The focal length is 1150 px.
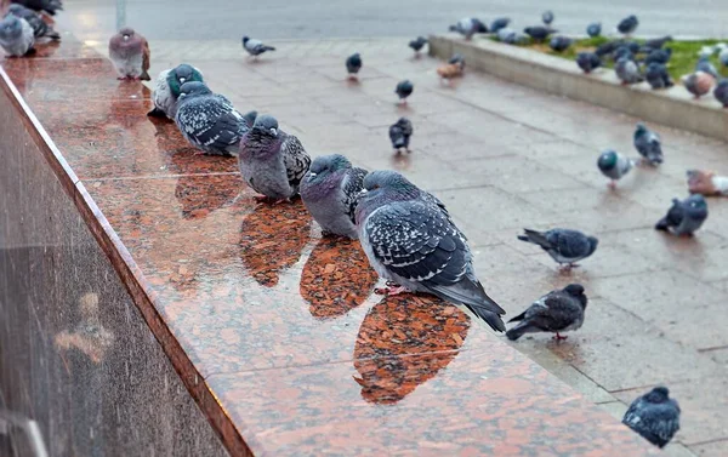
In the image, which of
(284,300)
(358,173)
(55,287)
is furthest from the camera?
(55,287)

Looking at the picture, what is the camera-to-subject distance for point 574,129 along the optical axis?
1207 cm

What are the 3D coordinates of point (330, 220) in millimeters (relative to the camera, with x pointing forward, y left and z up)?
(3904, 113, 29)

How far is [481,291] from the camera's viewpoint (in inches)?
136

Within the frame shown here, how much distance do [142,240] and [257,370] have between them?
1167 millimetres

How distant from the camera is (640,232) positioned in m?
8.68

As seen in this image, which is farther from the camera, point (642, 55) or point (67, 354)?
point (642, 55)

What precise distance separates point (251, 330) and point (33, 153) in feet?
9.10

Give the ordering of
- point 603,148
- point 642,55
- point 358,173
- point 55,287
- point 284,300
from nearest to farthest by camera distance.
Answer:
point 284,300 < point 358,173 < point 55,287 < point 603,148 < point 642,55

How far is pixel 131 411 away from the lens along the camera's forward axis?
3.49m

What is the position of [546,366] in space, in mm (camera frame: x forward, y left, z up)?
(6266, -994, -753)

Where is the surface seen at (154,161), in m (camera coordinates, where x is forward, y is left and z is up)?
(4.98, 0.91, 0.29)

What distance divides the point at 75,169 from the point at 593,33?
12.5 m

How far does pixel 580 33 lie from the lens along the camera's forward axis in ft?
57.8

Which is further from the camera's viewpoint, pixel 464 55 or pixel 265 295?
pixel 464 55

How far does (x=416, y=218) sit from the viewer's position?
11.2ft

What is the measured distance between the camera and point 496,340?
3012 mm

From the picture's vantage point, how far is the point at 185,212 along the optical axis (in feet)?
13.7

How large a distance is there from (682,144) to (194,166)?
7.61 metres

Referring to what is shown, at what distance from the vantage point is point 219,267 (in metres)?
3.55

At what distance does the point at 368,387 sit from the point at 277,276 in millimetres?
916

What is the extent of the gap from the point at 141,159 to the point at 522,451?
10.0 ft

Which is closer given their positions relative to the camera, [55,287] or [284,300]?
[284,300]
